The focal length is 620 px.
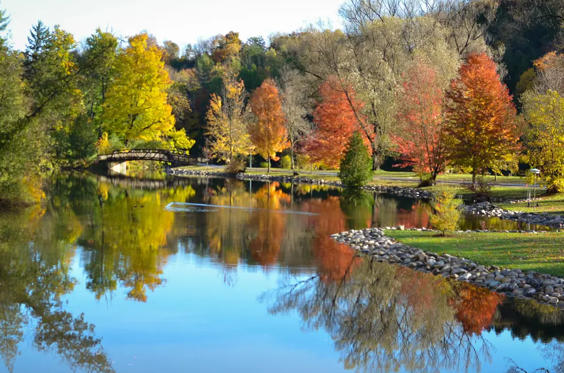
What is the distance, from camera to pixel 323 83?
46077 mm

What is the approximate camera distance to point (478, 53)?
39264mm

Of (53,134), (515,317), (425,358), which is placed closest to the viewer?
(425,358)

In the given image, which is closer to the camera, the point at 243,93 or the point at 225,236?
the point at 225,236

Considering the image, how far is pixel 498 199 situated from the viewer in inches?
1221

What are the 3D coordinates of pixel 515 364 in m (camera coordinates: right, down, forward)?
(3.59, 2.74, 9.48)

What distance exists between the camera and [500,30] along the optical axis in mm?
58646

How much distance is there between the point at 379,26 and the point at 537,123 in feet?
69.2

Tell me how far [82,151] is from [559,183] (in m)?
37.5

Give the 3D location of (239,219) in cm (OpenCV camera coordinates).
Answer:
(-167, 131, 2447)

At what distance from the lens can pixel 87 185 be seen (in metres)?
38.7

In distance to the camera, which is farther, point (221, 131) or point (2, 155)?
point (221, 131)

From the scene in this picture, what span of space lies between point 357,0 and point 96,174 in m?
26.0

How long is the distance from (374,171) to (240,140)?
13324 mm

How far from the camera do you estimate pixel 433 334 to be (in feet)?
35.3

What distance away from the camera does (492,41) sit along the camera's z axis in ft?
190

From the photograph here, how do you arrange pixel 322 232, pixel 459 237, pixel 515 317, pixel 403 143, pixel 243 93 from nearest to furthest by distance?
pixel 515 317 → pixel 459 237 → pixel 322 232 → pixel 403 143 → pixel 243 93

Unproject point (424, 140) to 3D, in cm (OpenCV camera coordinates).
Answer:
(881, -285, 3822)

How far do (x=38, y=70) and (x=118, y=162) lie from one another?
18068 millimetres

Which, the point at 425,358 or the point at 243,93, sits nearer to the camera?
the point at 425,358

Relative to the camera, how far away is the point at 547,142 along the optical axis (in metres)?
29.5

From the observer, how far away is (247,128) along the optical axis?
50683 millimetres

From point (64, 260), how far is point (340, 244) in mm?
8034
